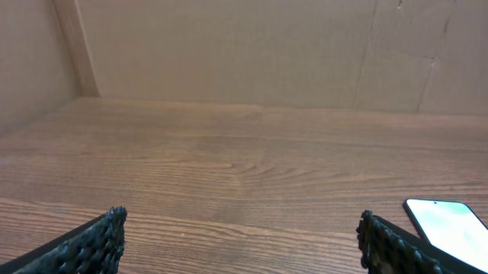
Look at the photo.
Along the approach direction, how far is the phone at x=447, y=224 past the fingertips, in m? That'd be 0.144m.
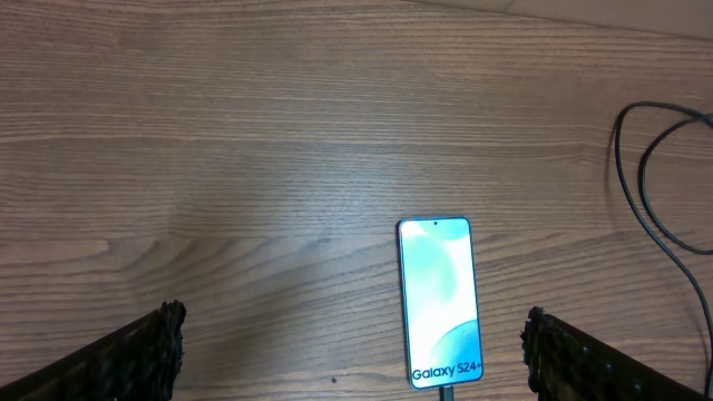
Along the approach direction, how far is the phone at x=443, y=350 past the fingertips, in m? That'd be 0.174m.
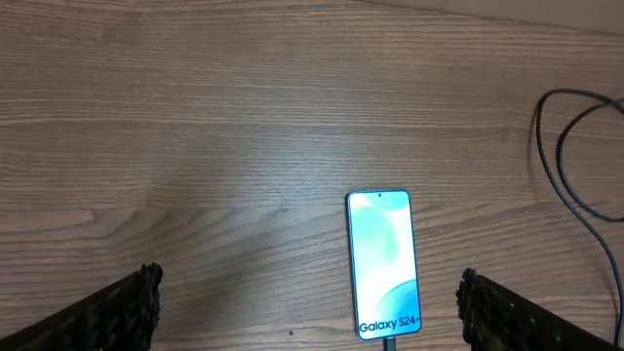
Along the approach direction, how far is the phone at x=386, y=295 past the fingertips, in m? That'd be 0.181m.
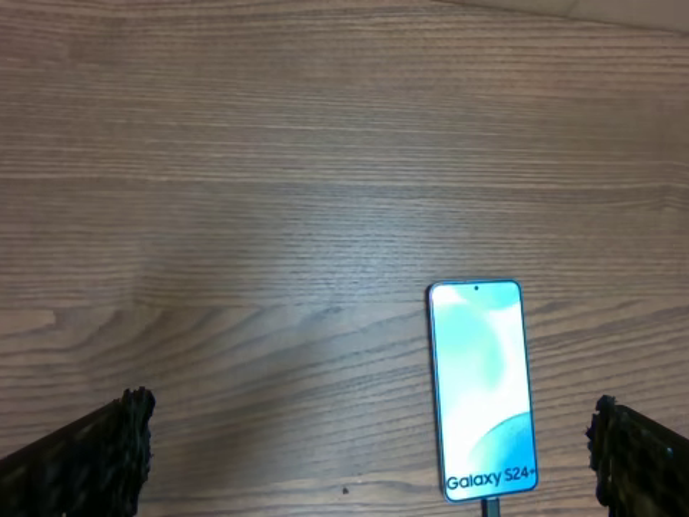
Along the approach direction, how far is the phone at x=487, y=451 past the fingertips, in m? That'd be 0.174m.
